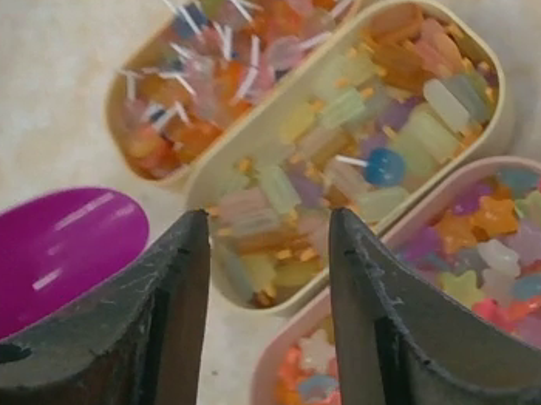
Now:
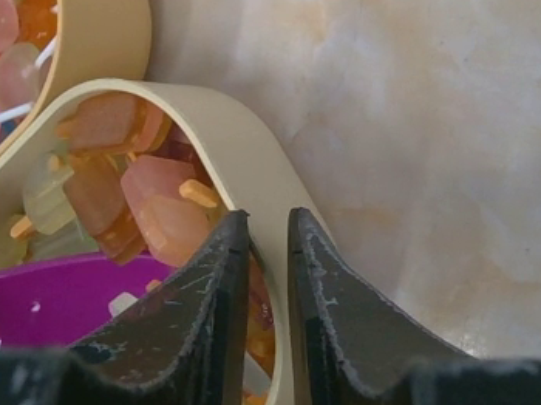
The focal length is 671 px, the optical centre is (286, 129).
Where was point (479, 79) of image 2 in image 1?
out of view
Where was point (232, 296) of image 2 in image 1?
on the gripper
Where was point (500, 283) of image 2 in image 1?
out of view
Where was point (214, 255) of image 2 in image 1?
on the gripper
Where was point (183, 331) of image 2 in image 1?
on the gripper
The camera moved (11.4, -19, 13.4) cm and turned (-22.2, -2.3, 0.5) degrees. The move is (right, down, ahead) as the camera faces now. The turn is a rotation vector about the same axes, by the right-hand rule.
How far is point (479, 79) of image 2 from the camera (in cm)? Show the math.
In image 1: out of view, so can't triangulate
Depth ≈ 16.6 cm
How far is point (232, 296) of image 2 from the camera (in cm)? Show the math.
In image 1: it moves with the camera, so can't triangulate
Depth ≈ 10.3 cm
